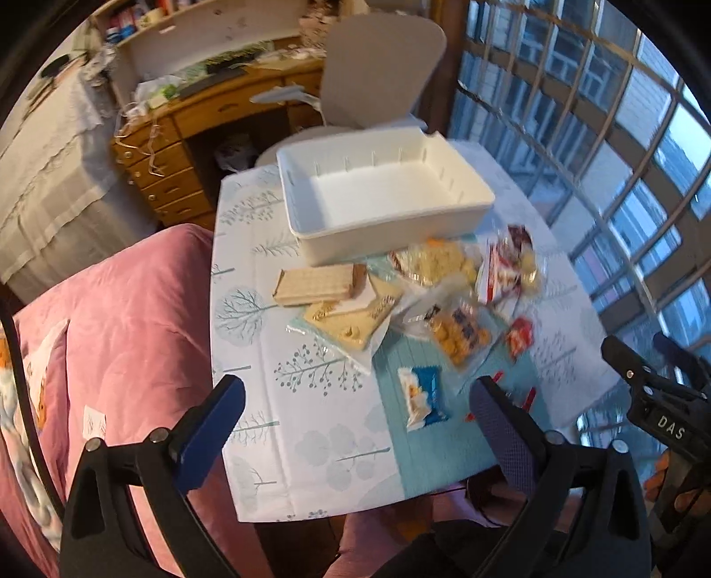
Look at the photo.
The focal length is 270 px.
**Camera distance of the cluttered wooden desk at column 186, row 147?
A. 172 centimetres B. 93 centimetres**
B

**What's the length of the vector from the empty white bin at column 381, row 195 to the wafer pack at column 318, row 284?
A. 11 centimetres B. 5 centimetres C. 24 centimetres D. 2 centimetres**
C

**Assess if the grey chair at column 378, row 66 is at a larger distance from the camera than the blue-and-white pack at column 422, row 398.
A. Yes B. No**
A

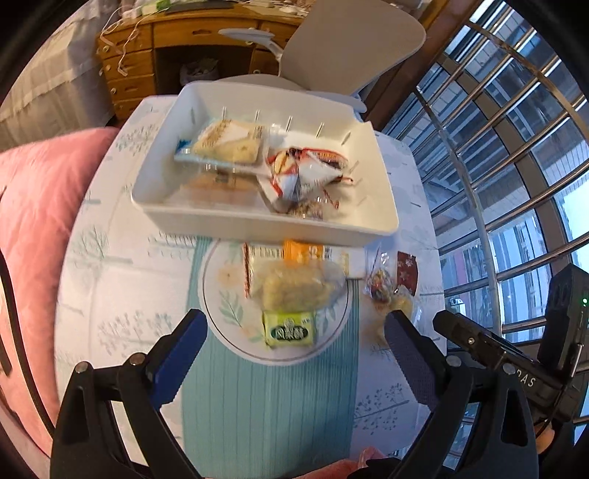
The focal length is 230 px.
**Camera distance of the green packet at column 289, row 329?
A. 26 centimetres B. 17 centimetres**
A

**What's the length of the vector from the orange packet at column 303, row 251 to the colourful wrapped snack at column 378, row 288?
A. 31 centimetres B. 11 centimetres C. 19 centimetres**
B

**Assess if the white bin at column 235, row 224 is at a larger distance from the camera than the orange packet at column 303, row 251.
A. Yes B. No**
B

